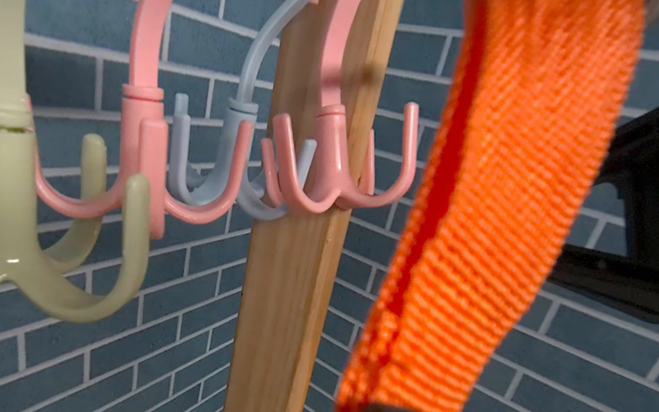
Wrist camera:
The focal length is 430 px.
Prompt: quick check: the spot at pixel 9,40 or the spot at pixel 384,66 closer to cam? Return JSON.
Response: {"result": "spot at pixel 9,40"}

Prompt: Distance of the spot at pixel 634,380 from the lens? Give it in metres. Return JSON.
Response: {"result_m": 0.462}

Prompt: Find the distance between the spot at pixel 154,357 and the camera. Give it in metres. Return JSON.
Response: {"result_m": 0.472}

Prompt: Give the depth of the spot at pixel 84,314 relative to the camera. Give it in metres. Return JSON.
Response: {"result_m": 0.103}

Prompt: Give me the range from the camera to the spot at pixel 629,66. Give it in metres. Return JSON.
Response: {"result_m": 0.085}

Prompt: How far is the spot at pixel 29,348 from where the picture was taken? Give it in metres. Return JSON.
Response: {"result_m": 0.326}

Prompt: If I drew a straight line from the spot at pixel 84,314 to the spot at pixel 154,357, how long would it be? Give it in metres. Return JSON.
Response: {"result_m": 0.422}

